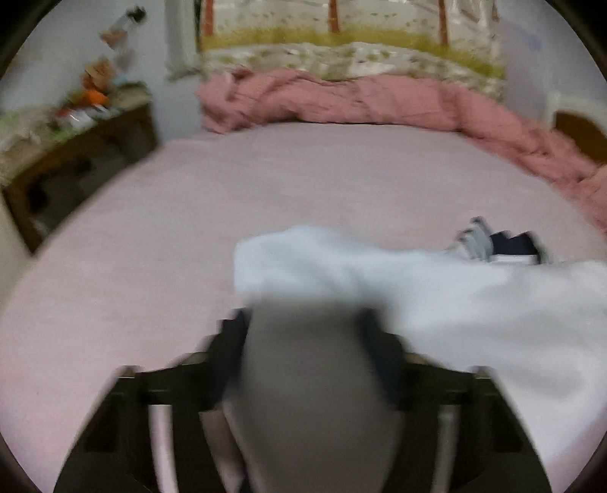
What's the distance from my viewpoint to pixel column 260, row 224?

25.4 centimeters from the camera.

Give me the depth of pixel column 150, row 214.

The depth is 29.5 centimeters.

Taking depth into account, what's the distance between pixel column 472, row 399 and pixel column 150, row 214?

Around 38.8 centimeters, point to point.

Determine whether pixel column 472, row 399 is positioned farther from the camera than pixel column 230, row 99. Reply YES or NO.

NO

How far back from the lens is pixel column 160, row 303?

17.5 centimeters.

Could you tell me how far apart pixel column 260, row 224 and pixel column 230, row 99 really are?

Looks like 57.0 centimeters.

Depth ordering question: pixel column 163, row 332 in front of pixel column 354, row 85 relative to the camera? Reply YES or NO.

YES

